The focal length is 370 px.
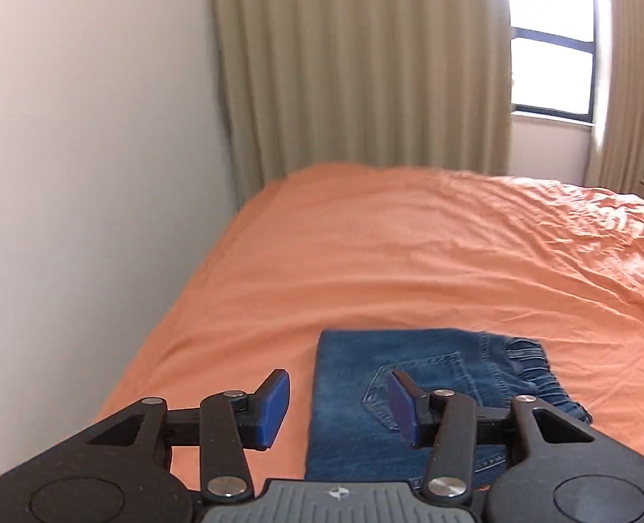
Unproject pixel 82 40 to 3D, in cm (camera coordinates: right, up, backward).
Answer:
(-75.8, 70.4, -83.0)

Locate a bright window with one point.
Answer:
[552,69]

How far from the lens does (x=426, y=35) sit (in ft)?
5.04

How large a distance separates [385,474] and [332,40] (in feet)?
6.20

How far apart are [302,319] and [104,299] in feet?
2.66

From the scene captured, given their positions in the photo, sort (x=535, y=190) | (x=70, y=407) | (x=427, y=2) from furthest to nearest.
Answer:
1. (x=427, y=2)
2. (x=535, y=190)
3. (x=70, y=407)

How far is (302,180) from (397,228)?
448 millimetres

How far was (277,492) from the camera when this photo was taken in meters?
0.06

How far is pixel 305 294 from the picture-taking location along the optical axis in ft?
2.22

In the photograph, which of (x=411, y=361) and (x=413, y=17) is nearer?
(x=411, y=361)

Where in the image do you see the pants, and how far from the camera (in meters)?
(351, 404), 0.444 meters

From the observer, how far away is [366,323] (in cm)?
60.0

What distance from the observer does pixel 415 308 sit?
2.044ft

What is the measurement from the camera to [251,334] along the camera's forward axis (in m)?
0.58

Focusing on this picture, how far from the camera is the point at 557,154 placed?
5.883ft

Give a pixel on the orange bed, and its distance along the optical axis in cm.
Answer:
(437,265), 74.0 cm

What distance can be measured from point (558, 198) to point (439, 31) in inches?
41.24

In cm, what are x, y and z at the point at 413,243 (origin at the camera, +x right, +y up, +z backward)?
(20.4, 4.1, -82.1)

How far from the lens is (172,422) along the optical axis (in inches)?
3.39

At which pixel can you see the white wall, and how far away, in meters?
(61, 179), 0.861 meters

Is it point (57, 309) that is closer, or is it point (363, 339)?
point (363, 339)
